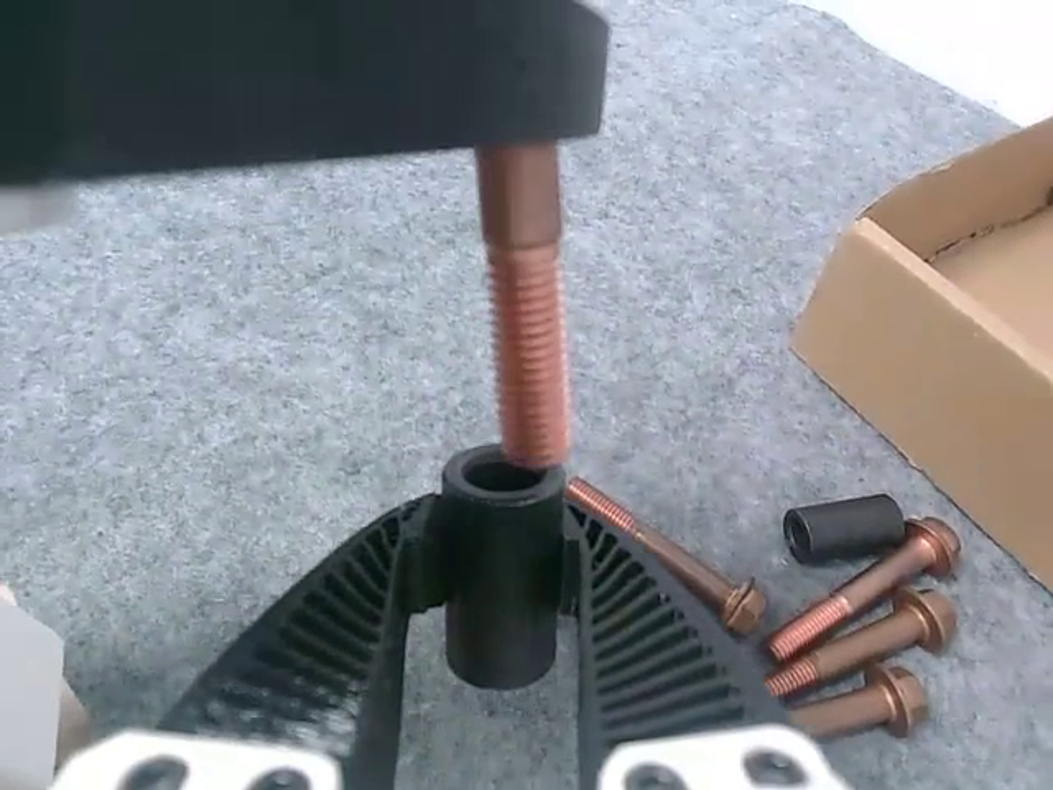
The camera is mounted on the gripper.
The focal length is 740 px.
<question>If a caption for this image read 'the black sleeve at (502, 624) is on the left, the spare sleeve at (844, 527) is on the right', would the caption contain an error?
A. yes
B. no</question>
<answer>B</answer>
<question>Would a gripper starting at the right edge of the image have more or less risk of hitting the loose bolts at (856, 634) than one at the left edge?
A. less
B. more</question>
<answer>B</answer>
<question>If the photo were rotated 360 degrees, which side would the loose bolts at (856, 634) end up on, right or left?
A. left
B. right</question>
<answer>B</answer>
<question>If the black sleeve at (502, 624) were mistakenly moved to exactly where the spare sleeve at (844, 527) is, would it shift to the right or left?
A. left
B. right</question>
<answer>B</answer>
